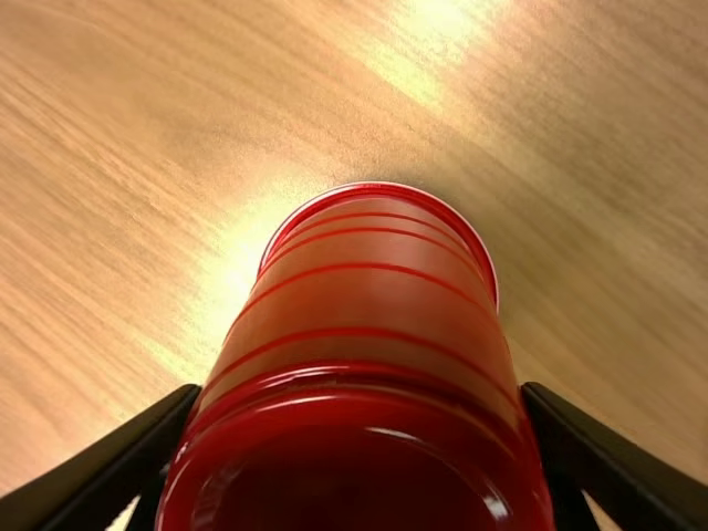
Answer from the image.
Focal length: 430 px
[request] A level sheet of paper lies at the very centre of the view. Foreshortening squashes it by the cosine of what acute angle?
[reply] Around 11 degrees
